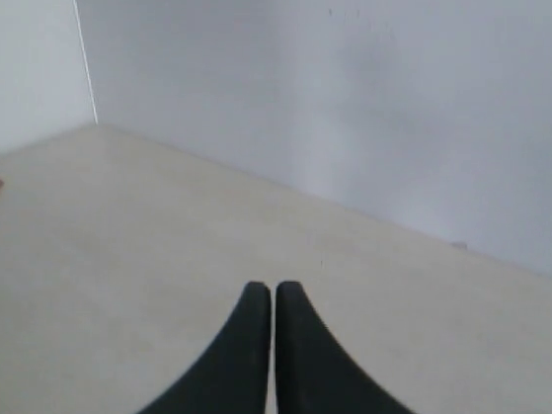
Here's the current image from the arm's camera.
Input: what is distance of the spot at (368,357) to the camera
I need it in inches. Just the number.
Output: 20.4
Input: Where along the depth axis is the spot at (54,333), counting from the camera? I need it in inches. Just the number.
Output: 21.7
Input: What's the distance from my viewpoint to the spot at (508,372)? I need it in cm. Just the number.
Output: 49.7
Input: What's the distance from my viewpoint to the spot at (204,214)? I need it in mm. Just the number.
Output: 773
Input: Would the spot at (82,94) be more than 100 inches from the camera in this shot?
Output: no
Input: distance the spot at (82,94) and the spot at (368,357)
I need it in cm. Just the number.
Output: 84.3
